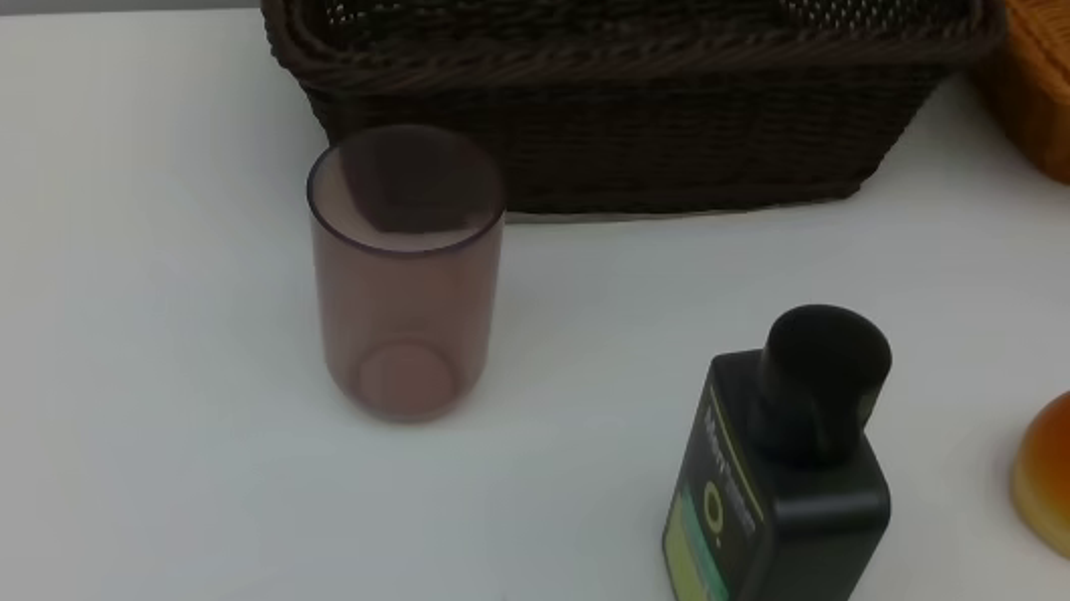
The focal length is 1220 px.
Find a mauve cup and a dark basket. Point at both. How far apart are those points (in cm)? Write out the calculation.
Mauve cup: at (408, 198), depth ≈ 43.8 cm
Dark basket: at (640, 61), depth ≈ 46.3 cm
Gap across the image ≈ 10.3 cm
Depth gap = 46.3 − 43.8 = 2.5 cm
Total distance = √(gap across the image² + depth gap²) = √(10.3² + 2.5²) = 10.6 cm
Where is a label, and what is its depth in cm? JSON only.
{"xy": [717, 517], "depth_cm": 37.3}
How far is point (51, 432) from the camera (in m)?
0.464
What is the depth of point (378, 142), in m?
0.432
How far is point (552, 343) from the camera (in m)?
0.502
